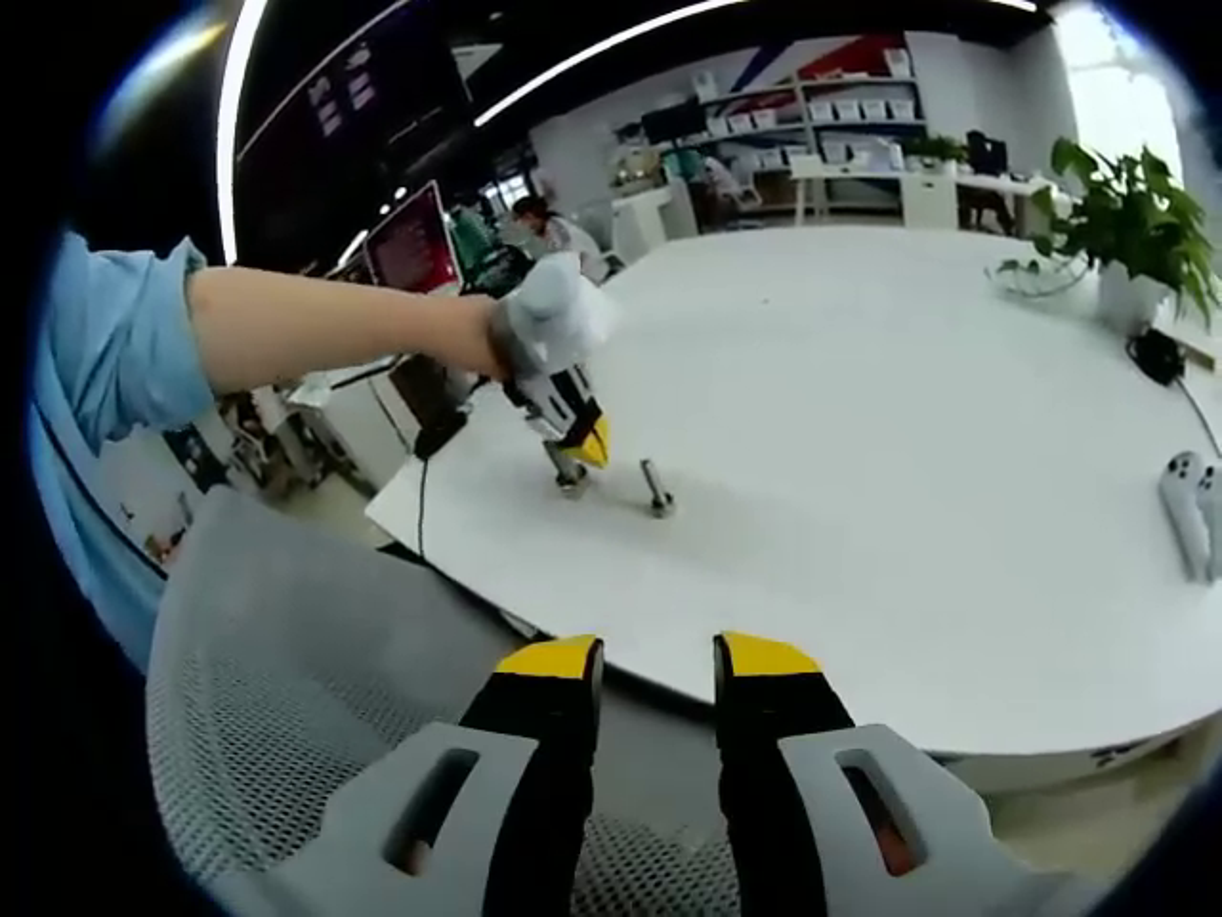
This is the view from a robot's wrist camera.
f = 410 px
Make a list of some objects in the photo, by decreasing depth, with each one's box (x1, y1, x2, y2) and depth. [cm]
white storage bin: [760, 149, 787, 170]; 365.3 cm
white storage bin: [823, 139, 848, 164]; 320.0 cm
computer monitor: [642, 99, 706, 143]; 274.2 cm
computer monitor: [365, 181, 462, 294]; 70.4 cm
metal bolt: [640, 458, 674, 520]; 35.6 cm

